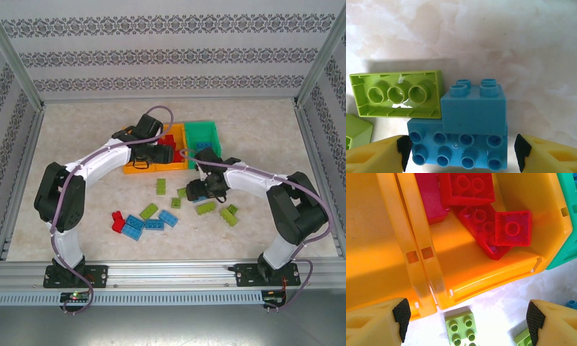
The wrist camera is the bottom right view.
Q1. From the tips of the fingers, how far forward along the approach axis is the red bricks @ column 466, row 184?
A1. 3.5 inches.

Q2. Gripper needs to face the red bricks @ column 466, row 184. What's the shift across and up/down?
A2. 0.1 inches to the left, 2.2 inches up.

